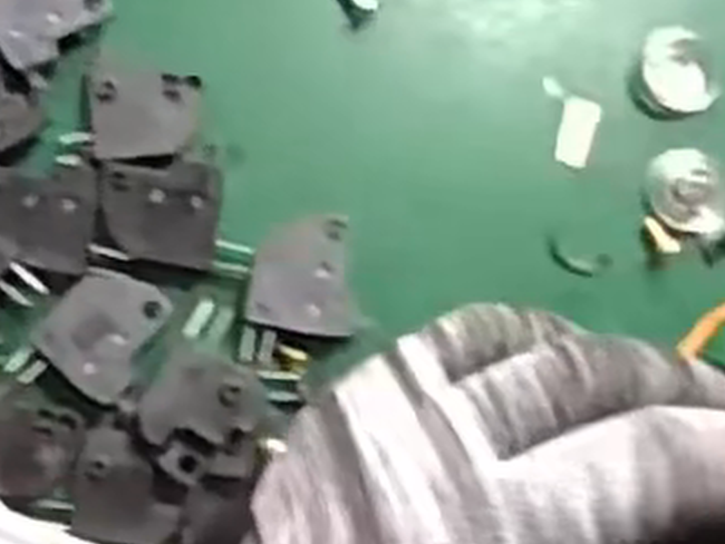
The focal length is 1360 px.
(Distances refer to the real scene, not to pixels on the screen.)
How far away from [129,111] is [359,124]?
0.055m

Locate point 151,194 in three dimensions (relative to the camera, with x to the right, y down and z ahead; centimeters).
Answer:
(-4.8, -1.8, 30.7)

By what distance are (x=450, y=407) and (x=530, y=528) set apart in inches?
1.16

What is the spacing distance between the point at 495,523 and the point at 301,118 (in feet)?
0.426

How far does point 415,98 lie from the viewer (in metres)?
0.329

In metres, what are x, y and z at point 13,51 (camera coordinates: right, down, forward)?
(-0.079, -0.050, 0.301)

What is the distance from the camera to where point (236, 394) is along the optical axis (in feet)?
0.977

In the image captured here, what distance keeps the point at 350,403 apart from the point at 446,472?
2.7cm

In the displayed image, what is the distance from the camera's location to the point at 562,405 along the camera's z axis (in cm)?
24.2

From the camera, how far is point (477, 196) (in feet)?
1.077

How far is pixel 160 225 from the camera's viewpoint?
0.307 metres

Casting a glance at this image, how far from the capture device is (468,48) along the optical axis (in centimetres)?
33.0

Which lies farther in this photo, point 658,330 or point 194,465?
point 658,330

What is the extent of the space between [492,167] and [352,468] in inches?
4.30

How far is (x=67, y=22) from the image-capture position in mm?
306

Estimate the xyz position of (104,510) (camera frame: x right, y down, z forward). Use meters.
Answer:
(-0.058, 0.053, 0.301)

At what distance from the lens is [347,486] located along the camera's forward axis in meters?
0.240

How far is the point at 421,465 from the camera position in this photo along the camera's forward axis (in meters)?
0.238

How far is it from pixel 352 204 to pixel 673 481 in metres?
0.122
